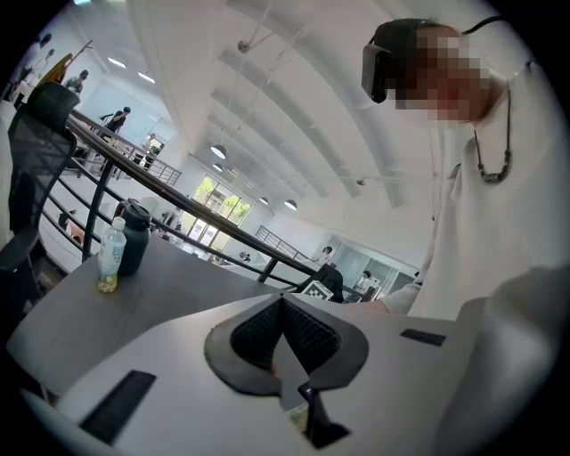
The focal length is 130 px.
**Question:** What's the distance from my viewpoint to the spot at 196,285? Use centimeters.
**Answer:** The camera is 50.9 cm from the spot at 196,285.

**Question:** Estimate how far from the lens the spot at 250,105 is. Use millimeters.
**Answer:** Roughly 2395 mm from the viewpoint.

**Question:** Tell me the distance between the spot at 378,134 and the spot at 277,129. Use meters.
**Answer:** Somewhere around 2.277 m.

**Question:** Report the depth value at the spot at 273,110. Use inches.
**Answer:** It's roughly 95.4 in from the lens.

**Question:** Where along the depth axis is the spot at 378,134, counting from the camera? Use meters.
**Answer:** That's 1.946 m.

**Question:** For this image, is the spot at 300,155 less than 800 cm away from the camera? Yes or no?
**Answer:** Yes.

